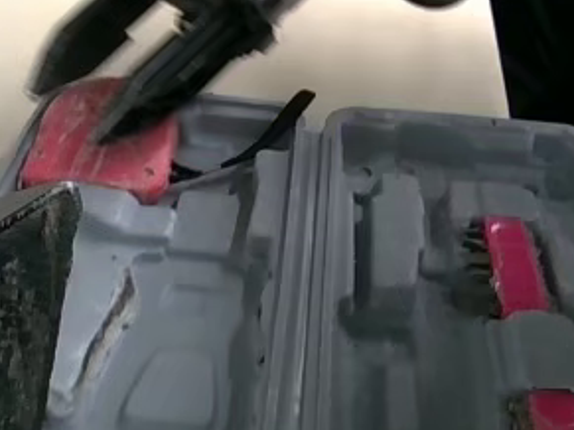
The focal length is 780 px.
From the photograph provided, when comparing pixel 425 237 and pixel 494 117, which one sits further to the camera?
pixel 494 117

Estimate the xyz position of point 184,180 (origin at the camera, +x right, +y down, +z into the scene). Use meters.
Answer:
(-0.042, -0.015, 0.324)

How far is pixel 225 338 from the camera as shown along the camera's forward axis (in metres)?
0.27

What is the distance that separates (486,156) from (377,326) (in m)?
0.11

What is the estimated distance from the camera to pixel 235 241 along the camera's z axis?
0.980 ft

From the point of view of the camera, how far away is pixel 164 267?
0.29 meters

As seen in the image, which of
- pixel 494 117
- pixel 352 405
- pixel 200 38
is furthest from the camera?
pixel 494 117

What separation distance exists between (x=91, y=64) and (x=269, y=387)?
16.8 cm

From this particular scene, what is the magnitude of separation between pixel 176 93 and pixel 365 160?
0.09 m

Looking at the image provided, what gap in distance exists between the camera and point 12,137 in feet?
1.18

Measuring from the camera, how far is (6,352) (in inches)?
3.03

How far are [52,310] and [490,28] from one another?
16.39 inches

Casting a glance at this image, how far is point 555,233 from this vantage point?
29.8 cm

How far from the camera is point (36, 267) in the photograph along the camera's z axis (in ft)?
0.28

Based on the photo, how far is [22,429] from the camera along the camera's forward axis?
0.269 feet

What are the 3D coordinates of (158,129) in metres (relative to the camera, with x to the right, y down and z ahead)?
(-0.053, -0.036, 0.324)

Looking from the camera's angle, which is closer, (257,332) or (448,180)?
(257,332)

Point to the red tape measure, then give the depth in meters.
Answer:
(89, 150), 0.312 meters
